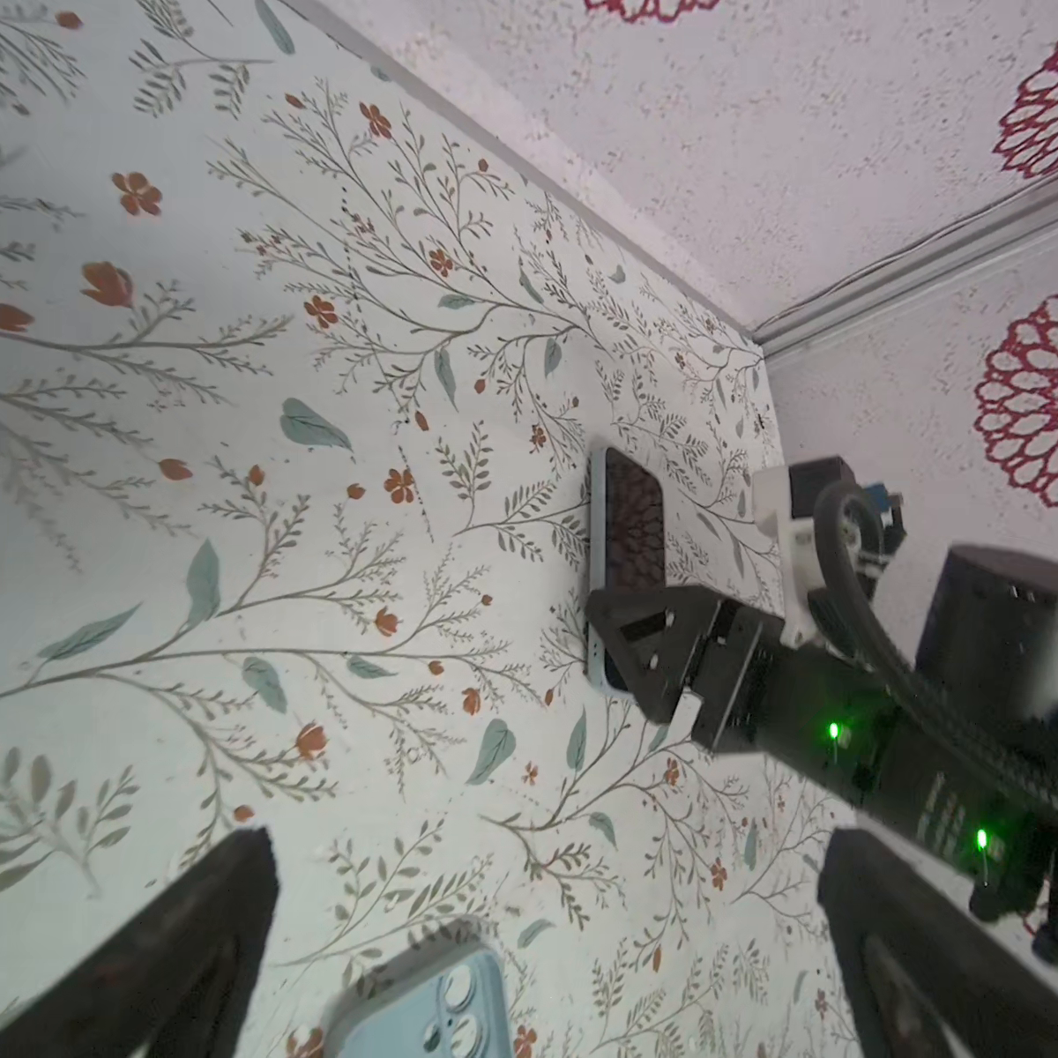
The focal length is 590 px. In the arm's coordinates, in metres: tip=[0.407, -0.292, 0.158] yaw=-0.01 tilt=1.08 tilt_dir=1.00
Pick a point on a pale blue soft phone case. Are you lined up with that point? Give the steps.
Pale blue soft phone case: pixel (437, 1016)
Spot straight below the gripper: (207, 822)
Error right in the picture ~ 0.098 m
Error up in the picture ~ -0.070 m
Picture right, in the arm's axes = (cos(yaw), sin(yaw)) = (cos(-0.01), sin(-0.01)) = (1.000, -0.010)
Picture up, in the arm's axes = (-sin(yaw), cos(yaw)) = (0.010, 1.000)
Move = error right * picture right + error up * picture up = 0.098 * (1.000, -0.010) + (-0.070) * (0.010, 1.000) = (0.097, -0.071) m
Goal = tip + move = (0.407, -0.292) + (0.097, -0.071) = (0.504, -0.363) m
Distance to move = sqrt(0.097**2 + (-0.071)**2) = 0.120 m
Lined up (within 0.02 m)? 0.120 >= 0.02, so no
